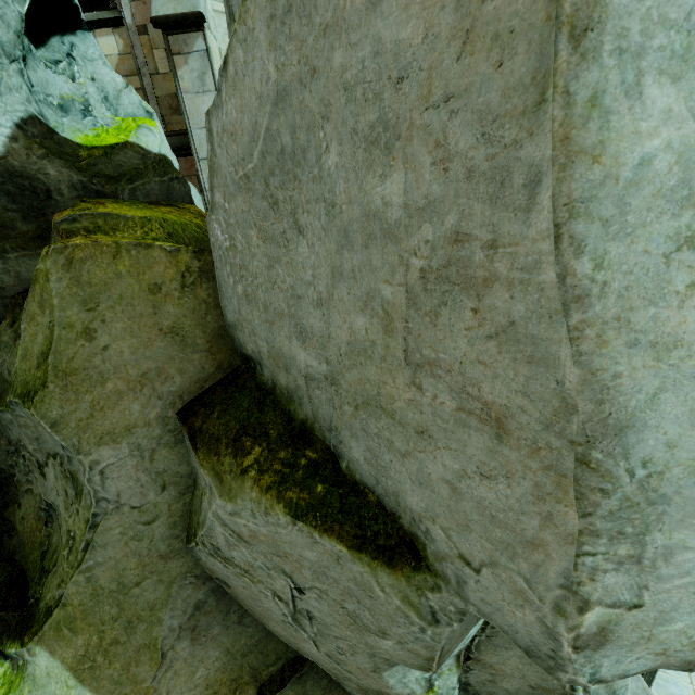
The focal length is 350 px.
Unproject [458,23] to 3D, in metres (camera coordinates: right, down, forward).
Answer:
(0.31, -0.92, 0.98)

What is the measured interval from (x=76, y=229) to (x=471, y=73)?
3.87 meters

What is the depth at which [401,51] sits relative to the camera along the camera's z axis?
44.4 inches

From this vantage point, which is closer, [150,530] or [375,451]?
[375,451]

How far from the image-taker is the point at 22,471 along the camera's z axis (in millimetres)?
3697

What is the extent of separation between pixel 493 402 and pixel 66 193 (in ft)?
15.5

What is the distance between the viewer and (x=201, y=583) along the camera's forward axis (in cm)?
315

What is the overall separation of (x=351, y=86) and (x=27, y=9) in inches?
167

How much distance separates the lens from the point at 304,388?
8.24 feet

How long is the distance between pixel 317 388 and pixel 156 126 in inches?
189

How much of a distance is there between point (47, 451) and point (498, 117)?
4252 mm

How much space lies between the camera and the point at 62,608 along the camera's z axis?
10.0 ft

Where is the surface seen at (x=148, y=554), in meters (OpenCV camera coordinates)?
(-1.75, 1.82, 3.05)

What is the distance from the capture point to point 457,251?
1.19 meters

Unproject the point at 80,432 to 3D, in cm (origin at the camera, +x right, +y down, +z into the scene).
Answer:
(-219, 70, 285)

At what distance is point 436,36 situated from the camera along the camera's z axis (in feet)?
3.40

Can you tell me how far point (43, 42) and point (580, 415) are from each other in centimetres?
612

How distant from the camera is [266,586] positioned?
267cm

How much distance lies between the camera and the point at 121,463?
2.95 m

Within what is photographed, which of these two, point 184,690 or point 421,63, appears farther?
point 184,690

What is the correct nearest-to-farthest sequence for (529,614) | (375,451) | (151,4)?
(529,614) < (375,451) < (151,4)

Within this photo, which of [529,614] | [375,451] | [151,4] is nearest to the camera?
[529,614]

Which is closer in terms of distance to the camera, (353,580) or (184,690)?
(353,580)
